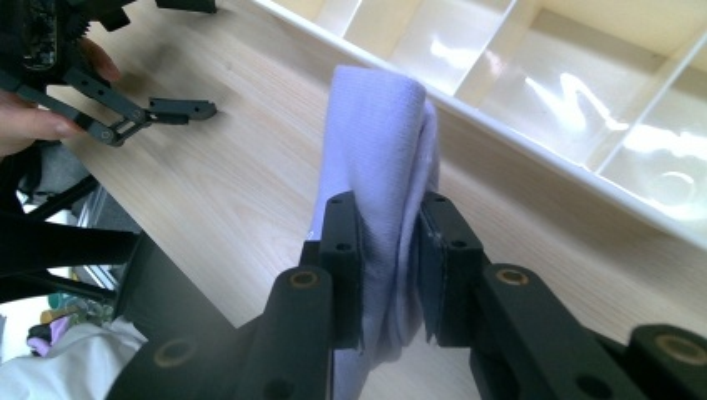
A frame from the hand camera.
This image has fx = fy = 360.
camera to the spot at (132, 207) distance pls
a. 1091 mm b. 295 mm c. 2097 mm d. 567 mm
b. 295 mm
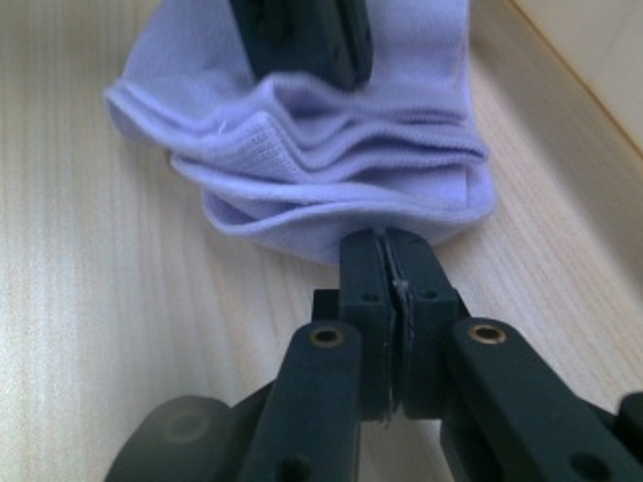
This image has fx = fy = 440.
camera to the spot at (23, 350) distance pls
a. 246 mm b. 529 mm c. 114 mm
c. 114 mm
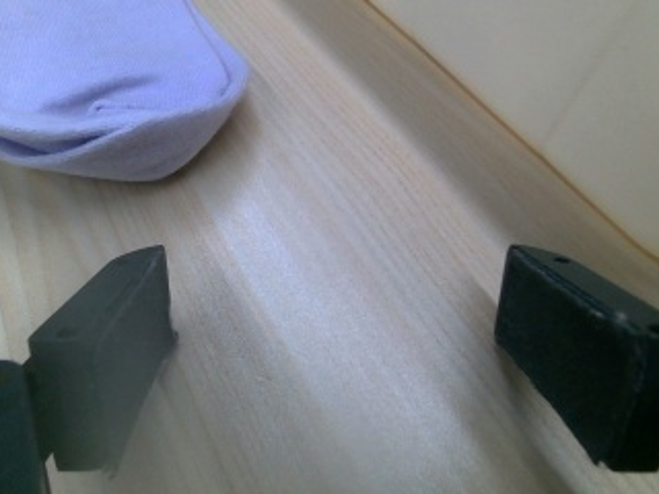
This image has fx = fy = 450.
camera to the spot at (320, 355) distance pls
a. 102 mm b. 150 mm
a. 102 mm
